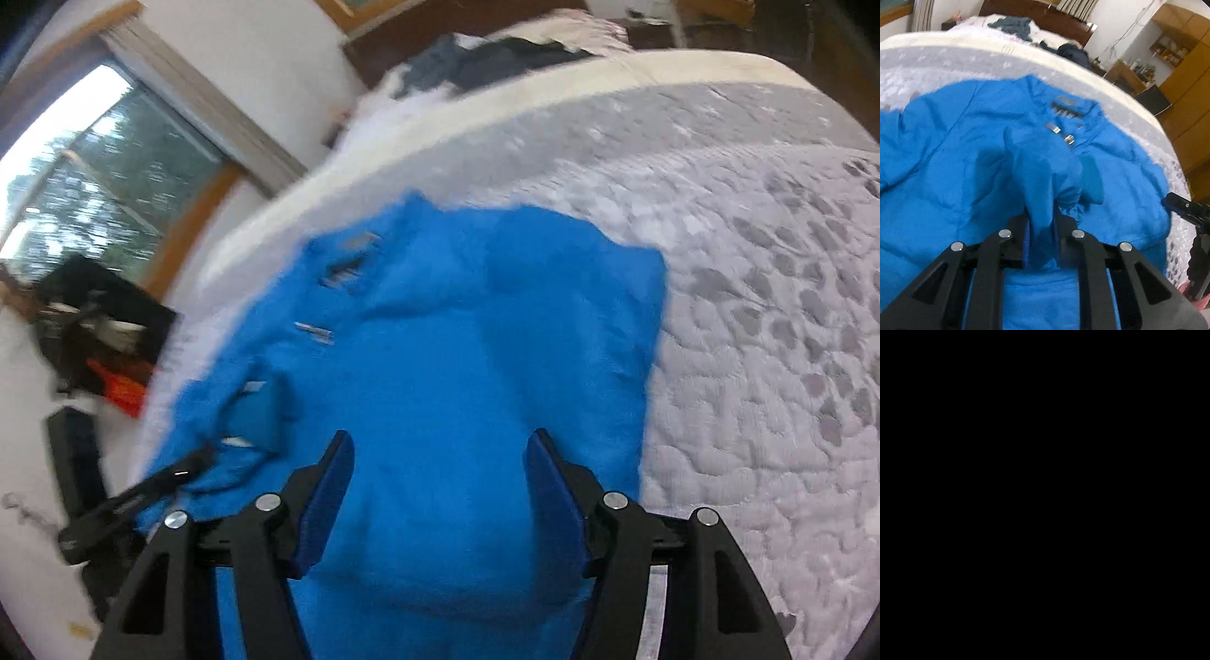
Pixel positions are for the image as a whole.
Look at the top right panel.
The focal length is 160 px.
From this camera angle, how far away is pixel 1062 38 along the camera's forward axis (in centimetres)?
170.2

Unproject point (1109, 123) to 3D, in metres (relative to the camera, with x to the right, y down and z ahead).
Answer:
(0.145, -0.093, 0.325)

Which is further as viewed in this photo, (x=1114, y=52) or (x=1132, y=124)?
(x=1114, y=52)

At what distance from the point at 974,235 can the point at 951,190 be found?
0.052m

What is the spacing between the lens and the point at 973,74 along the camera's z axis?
0.843ft

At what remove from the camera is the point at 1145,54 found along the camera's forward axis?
187.9 centimetres

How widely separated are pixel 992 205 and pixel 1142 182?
27.3 centimetres

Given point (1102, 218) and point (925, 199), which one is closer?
point (925, 199)

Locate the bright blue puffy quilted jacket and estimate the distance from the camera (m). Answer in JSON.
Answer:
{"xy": [944, 162], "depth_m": 0.148}

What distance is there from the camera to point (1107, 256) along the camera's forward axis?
0.064 m

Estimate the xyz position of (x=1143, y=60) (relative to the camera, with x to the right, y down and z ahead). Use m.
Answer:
(1.835, -1.940, 1.988)

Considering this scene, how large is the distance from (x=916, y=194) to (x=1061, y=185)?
14.1 cm

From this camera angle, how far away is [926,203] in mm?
118

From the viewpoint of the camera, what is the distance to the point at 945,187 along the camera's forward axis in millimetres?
137

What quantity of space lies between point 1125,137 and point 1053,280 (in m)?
0.324

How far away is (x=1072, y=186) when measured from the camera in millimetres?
117

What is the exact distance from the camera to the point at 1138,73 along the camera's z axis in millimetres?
2101

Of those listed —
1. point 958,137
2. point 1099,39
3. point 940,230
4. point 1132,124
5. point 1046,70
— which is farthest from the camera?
point 1099,39
